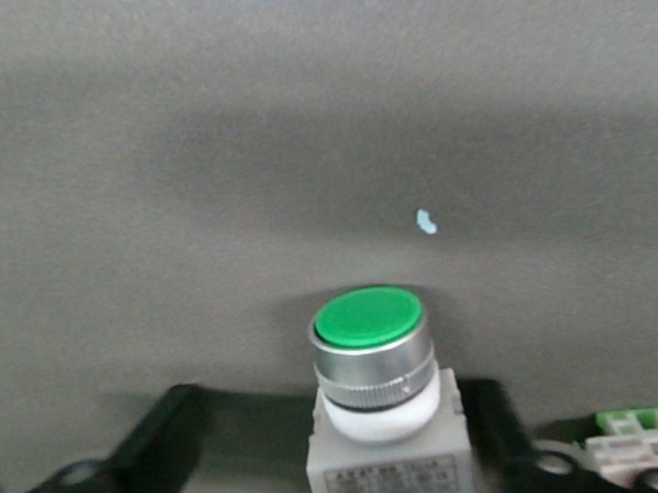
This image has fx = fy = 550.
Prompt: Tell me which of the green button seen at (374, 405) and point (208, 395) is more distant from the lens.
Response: Point (208, 395).

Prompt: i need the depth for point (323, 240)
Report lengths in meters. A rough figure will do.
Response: 0.13 meters.

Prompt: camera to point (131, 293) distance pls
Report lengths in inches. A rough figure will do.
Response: 6 inches.

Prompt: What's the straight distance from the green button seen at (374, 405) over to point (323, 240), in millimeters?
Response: 40 millimeters.

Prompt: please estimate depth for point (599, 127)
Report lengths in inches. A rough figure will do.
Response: 5 inches.

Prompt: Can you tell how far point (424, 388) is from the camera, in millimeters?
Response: 125 millimeters.

